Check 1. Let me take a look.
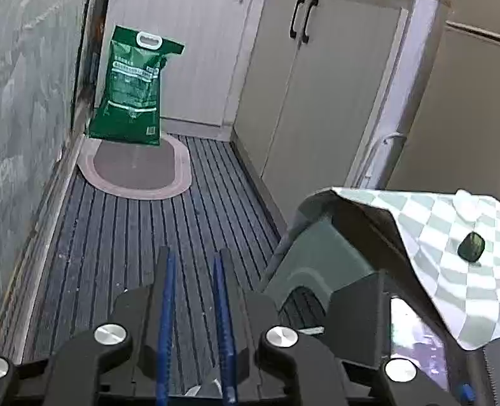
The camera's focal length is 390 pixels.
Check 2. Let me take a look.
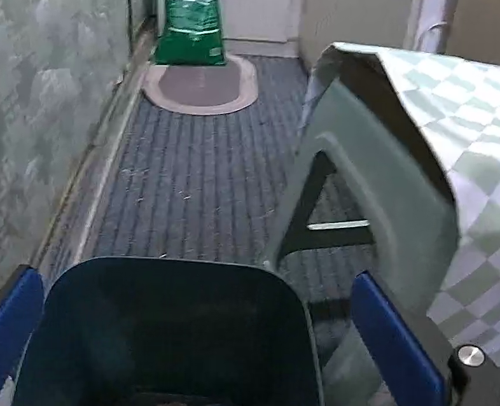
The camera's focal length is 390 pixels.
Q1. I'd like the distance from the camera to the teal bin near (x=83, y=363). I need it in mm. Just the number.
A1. 370

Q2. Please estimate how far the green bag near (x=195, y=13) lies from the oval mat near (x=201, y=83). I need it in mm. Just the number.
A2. 289

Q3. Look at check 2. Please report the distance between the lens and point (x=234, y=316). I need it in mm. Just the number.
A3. 386

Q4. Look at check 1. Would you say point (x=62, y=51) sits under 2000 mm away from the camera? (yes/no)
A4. yes

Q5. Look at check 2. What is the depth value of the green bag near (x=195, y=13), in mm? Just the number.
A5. 1308

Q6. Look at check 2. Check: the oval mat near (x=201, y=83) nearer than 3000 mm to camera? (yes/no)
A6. yes

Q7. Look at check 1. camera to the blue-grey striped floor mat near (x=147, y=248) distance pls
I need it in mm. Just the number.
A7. 928

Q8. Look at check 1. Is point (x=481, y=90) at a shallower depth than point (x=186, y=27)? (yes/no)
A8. yes

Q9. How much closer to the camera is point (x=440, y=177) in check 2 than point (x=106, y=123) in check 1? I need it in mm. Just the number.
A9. 1113

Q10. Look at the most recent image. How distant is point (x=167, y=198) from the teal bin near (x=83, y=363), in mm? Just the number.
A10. 509

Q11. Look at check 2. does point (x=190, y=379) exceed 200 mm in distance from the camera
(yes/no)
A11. yes

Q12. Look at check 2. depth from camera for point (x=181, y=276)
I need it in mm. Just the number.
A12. 354

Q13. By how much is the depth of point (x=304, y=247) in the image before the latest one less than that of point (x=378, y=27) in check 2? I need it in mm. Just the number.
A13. 399

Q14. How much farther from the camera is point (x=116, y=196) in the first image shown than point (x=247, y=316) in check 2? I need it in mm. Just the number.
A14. 695

